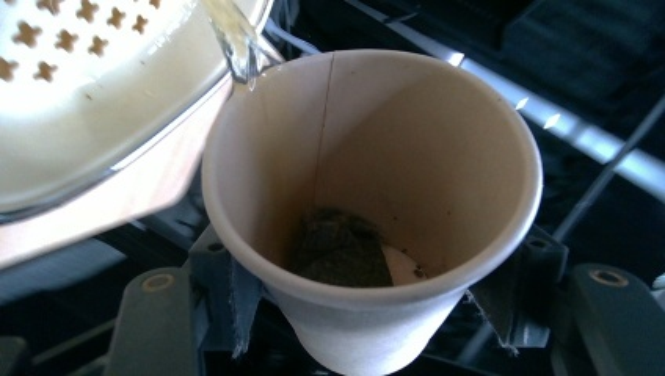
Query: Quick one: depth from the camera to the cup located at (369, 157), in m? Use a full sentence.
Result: The cup located at (369, 157) lies at roughly 0.118 meters from the camera.
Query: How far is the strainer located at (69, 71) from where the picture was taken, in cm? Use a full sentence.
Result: From the viewpoint of this photo, the strainer located at (69, 71) is 10.8 centimeters away.
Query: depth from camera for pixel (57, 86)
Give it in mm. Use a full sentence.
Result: The camera sees pixel (57, 86) at a depth of 107 millimeters.
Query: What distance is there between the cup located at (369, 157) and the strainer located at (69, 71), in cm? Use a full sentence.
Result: The real-world distance between the cup located at (369, 157) and the strainer located at (69, 71) is approximately 10.1 centimeters.
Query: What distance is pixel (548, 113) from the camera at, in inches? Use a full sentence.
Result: Pixel (548, 113) has a depth from the camera of 64.3 inches.
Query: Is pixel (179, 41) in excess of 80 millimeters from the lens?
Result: yes
